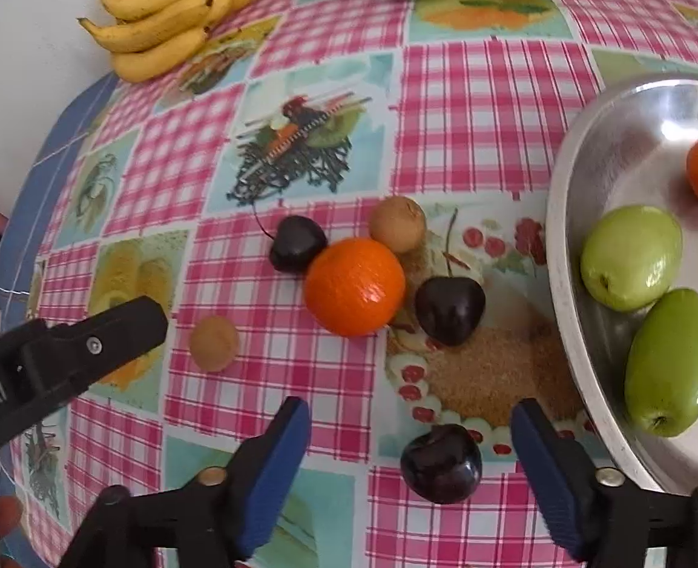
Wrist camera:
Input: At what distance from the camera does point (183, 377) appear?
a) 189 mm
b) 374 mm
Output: a
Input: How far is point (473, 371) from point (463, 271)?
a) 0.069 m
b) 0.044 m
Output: b
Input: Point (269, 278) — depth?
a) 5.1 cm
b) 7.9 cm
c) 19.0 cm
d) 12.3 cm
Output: c
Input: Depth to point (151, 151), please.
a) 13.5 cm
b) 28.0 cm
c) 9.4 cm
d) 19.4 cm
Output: b
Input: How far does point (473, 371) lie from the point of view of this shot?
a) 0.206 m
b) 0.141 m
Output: b
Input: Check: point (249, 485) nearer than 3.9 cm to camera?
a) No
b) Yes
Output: a
